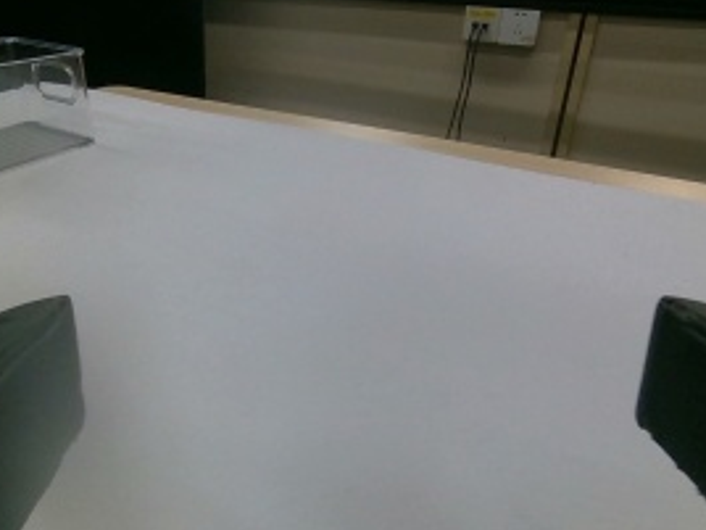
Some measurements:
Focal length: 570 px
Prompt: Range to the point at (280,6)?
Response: 1.63 meters

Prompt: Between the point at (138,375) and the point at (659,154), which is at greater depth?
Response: the point at (659,154)

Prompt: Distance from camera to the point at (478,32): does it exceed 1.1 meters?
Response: yes

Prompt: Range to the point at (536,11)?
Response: 1.37 meters

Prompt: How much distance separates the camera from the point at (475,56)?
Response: 1.48 meters

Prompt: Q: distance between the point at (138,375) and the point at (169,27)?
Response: 1.38 meters

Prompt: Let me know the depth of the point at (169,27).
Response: 1.39 meters

